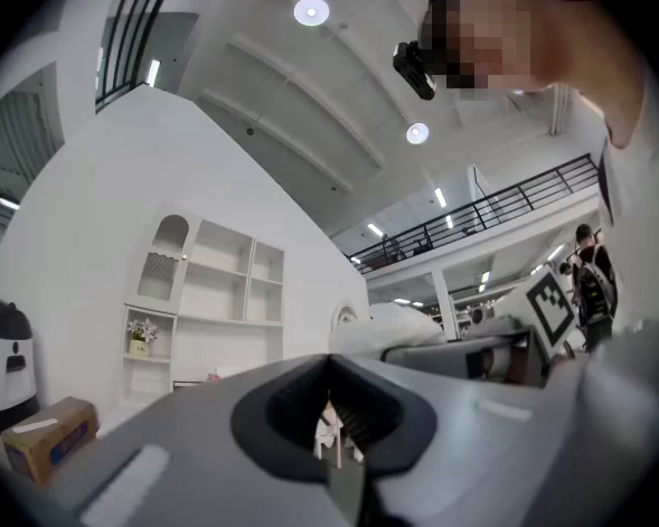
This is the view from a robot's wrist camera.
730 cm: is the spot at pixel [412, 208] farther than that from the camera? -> no
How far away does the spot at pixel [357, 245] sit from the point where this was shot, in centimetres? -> It's about 663.8 cm away.
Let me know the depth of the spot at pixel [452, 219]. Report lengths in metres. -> 4.111 m.
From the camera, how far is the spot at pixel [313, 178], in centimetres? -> I'd say 505.8 cm.
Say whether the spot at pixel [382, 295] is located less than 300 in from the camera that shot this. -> yes
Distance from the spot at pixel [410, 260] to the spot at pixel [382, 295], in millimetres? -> 1919 mm
